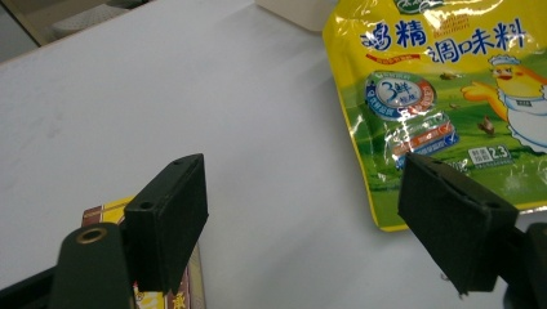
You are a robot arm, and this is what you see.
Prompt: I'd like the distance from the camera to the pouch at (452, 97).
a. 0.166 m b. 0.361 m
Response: a

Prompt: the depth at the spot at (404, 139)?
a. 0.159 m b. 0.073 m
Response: a

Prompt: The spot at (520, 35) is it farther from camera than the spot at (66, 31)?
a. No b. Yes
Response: a

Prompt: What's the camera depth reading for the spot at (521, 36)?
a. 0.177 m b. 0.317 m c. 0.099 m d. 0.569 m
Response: a

